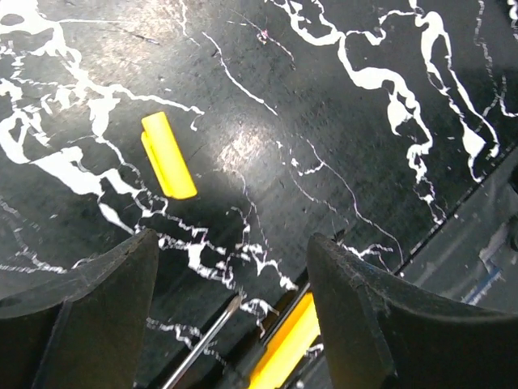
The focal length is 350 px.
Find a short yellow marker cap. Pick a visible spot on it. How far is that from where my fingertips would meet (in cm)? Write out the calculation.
Where the fingertips would meet: pixel (230, 239), depth ≈ 14.9 cm
Short yellow marker cap: pixel (158, 139), depth ≈ 16.2 cm
Forward = object depth − fingertip depth = 16.2 − 14.9 = 1.3 cm
Right of the fingertips ≈ -3.4 cm
Down from the fingertips ≈ -4.5 cm
Total distance = √(forward² + right² + down²) = √(1.3² + (-3.4)² + (-4.5)²) = 5.8 cm
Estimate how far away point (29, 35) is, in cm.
14.7
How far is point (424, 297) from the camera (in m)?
0.080
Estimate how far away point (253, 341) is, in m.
0.202
